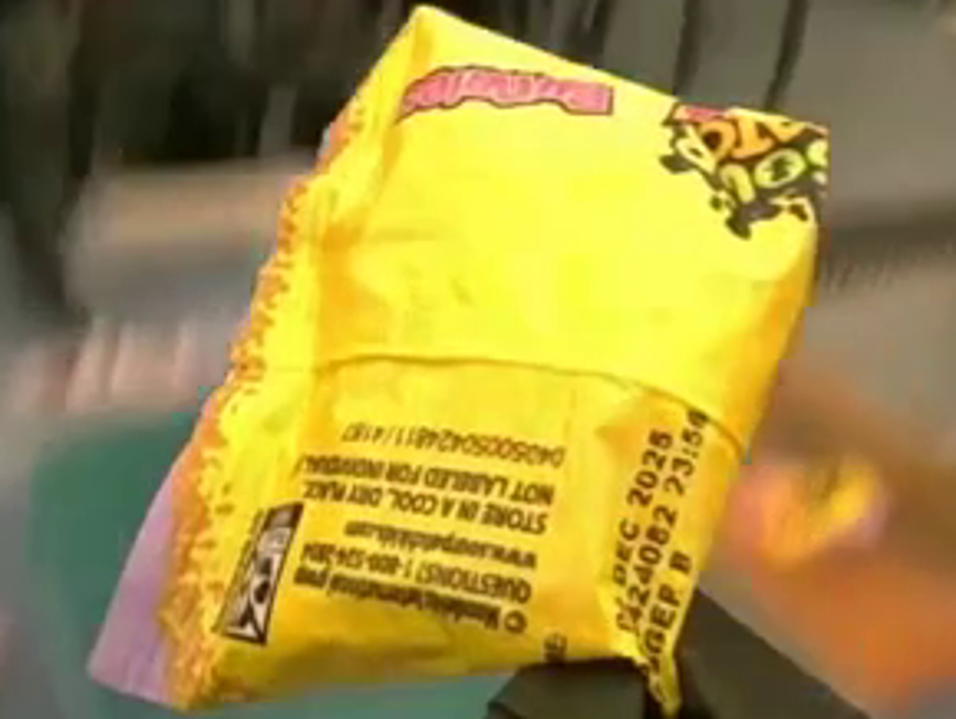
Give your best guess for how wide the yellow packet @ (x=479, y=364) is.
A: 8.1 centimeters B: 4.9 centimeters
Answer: B
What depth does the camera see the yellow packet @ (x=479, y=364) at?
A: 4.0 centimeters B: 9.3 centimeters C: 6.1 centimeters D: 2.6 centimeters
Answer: B
